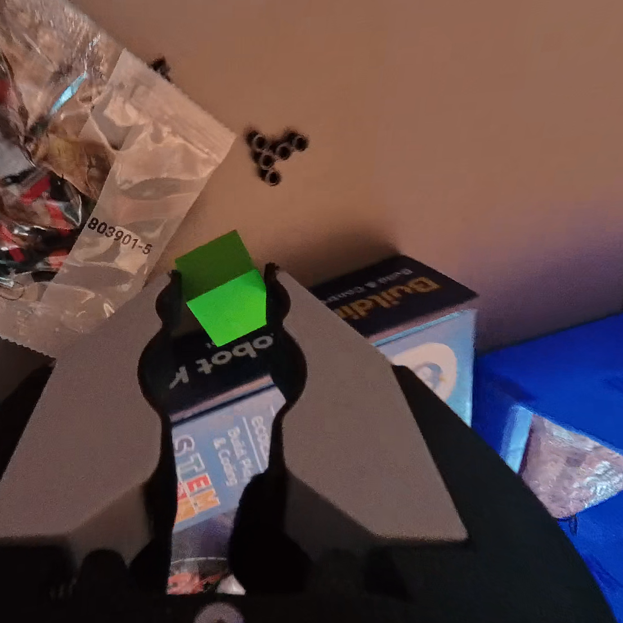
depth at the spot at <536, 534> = 7.1 cm
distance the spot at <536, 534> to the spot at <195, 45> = 18.1 cm
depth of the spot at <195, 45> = 16.9 cm
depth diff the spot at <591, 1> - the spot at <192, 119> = 5.8 cm
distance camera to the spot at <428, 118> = 22.6 cm
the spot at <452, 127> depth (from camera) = 23.3 cm
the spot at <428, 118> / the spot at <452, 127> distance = 1.5 cm
